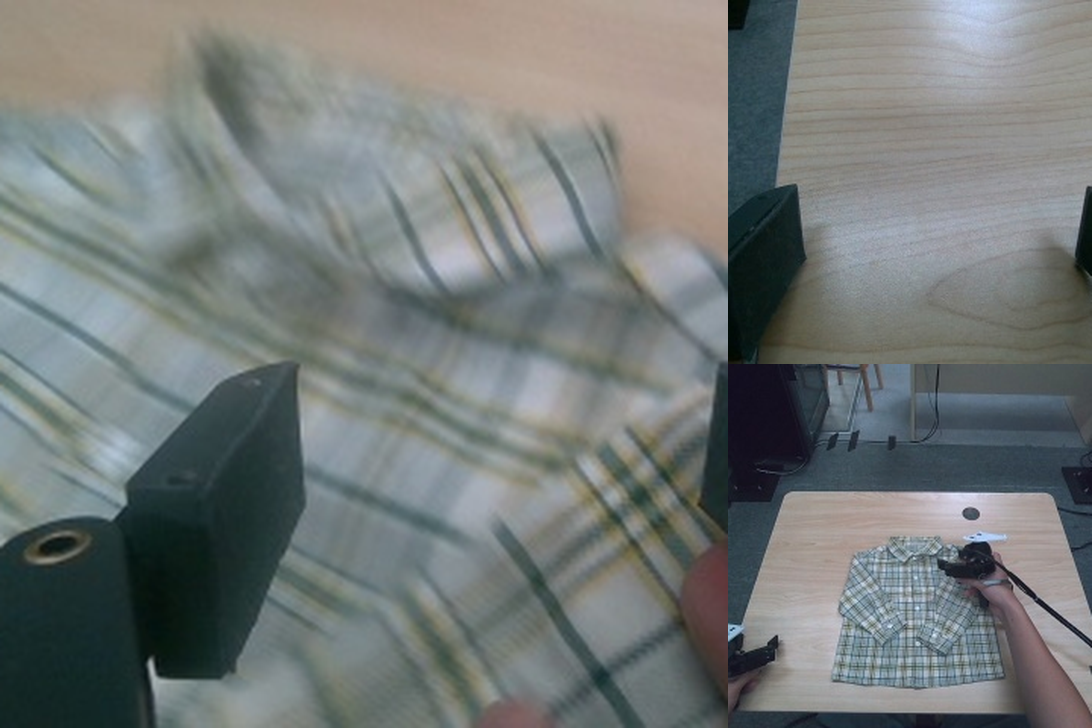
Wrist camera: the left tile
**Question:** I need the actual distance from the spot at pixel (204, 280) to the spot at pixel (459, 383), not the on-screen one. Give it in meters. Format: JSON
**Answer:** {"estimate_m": 0.080}

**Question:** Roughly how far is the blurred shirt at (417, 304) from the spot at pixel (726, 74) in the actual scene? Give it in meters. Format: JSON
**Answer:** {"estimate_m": 0.111}

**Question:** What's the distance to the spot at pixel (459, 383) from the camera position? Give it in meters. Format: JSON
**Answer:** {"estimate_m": 0.143}

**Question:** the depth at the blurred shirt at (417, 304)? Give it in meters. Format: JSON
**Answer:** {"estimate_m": 0.151}

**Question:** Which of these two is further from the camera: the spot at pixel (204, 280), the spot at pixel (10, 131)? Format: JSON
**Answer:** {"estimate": "spot at pixel (10, 131)"}

